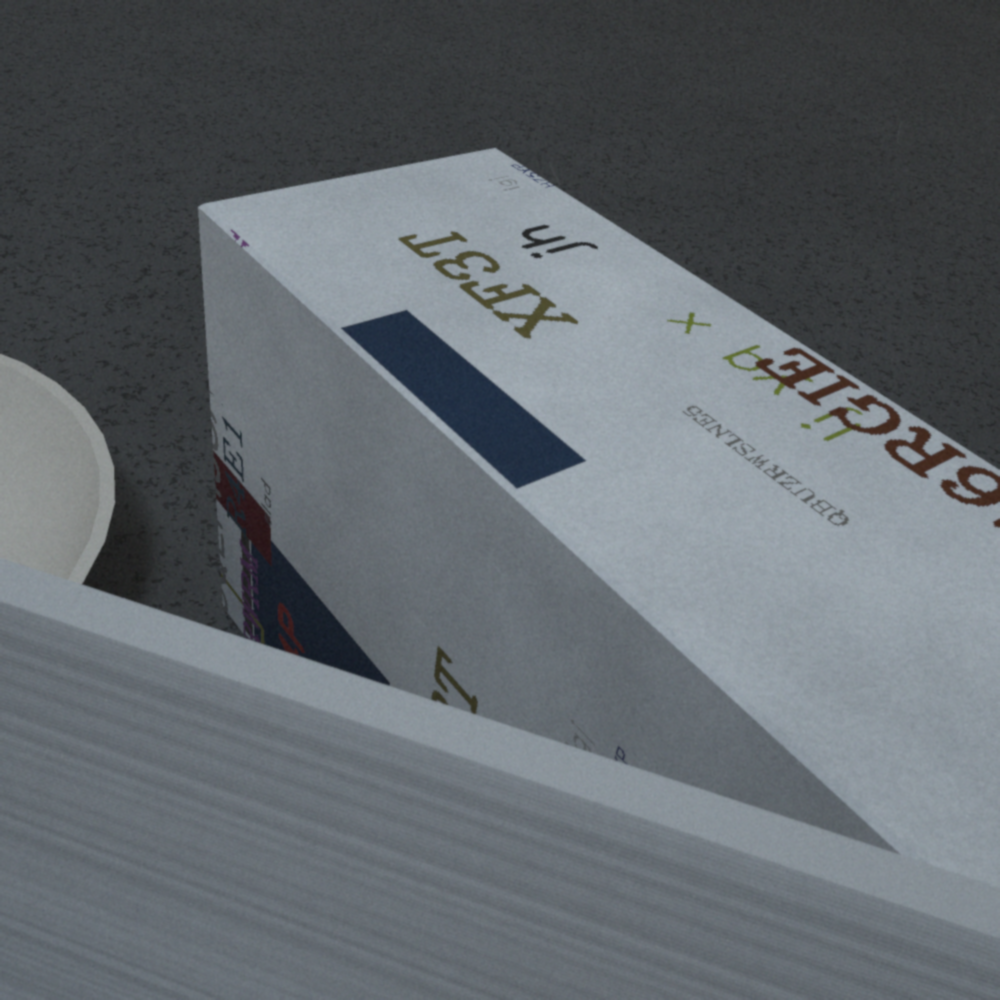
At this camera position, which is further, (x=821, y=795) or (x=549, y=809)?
(x=821, y=795)

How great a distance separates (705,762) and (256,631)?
14.1 cm

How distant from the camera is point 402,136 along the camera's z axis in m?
0.488

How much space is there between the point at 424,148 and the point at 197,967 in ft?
1.340

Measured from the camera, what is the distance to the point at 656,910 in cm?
9.4

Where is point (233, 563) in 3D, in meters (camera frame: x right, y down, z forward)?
(-0.059, 0.014, 0.245)

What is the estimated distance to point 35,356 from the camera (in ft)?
1.083

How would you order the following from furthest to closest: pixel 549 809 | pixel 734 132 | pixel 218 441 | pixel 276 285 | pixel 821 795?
pixel 734 132 > pixel 218 441 > pixel 276 285 > pixel 821 795 > pixel 549 809

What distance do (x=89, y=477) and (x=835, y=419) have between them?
0.160m

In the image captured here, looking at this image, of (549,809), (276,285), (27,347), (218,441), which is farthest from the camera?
(27,347)

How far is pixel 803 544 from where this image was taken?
14.3 cm

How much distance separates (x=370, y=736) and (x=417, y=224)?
128 millimetres

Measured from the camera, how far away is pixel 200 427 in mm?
313

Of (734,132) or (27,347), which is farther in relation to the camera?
(734,132)

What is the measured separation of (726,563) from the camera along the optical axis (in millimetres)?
138

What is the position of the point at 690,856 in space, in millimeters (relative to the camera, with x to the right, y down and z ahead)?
(15, 28, 88)

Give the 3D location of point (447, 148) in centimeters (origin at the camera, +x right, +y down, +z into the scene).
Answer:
(-2.3, -15.3, 48.4)

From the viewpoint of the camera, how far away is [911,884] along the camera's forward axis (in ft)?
0.281

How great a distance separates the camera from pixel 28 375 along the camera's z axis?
0.859ft

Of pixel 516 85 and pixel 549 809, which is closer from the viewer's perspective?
pixel 549 809

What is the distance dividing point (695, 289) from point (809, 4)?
0.639 meters

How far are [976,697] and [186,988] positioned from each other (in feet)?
0.324

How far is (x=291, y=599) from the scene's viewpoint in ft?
0.731
